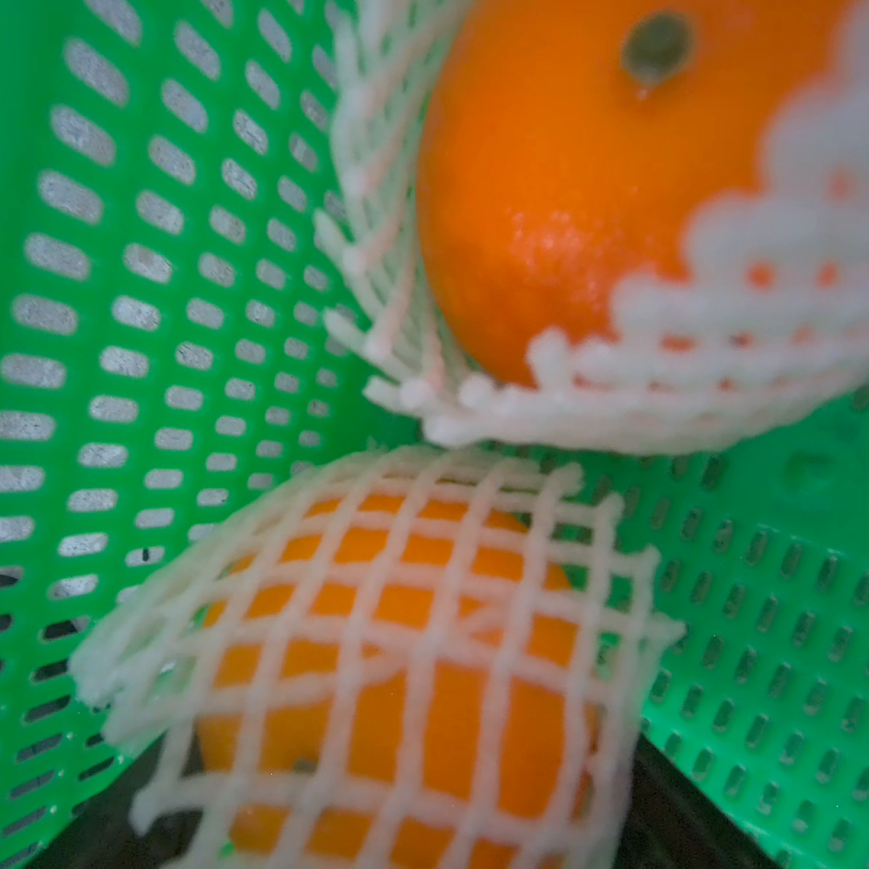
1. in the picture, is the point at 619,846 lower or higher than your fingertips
lower
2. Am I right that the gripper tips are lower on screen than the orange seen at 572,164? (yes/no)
yes
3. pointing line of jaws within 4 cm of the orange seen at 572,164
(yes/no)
no
